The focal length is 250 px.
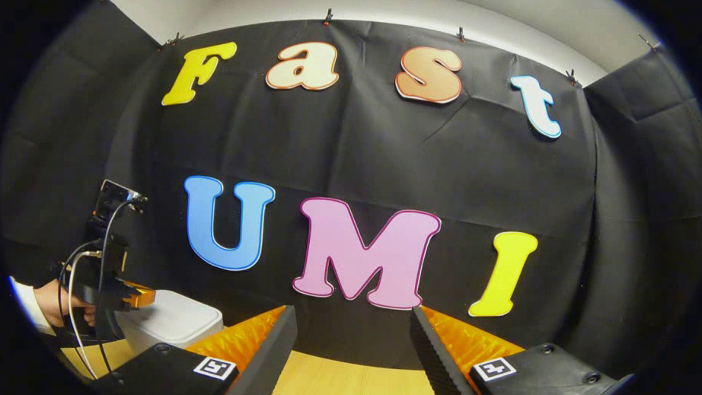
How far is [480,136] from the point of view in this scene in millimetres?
653

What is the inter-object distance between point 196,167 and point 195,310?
572 mm

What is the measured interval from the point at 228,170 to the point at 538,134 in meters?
1.072

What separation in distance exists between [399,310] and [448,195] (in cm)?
43.1

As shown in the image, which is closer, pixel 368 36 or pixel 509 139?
pixel 509 139

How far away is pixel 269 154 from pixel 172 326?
2.013 ft

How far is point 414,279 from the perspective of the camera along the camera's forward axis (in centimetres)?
66.8

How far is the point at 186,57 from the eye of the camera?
780 millimetres

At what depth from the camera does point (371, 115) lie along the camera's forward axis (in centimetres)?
70.1

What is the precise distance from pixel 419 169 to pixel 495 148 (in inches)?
10.58

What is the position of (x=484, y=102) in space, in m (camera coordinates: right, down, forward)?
(0.439, -0.358, 0.652)

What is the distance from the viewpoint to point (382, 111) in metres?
0.701

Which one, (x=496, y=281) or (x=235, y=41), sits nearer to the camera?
(x=496, y=281)

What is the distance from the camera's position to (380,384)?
602 millimetres

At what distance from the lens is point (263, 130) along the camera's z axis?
73.3cm

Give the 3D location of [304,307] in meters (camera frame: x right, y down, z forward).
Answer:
(-0.152, 0.409, 0.714)

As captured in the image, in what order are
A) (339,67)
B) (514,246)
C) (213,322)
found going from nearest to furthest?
1. (213,322)
2. (514,246)
3. (339,67)

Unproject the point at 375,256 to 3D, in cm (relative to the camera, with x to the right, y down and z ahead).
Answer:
(7.2, 19.5, 67.9)

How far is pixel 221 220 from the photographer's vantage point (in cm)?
73.9

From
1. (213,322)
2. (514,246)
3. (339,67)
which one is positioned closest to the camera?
(213,322)

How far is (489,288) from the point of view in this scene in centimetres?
63.6

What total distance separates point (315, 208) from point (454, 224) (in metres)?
0.412

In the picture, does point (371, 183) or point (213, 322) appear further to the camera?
point (371, 183)
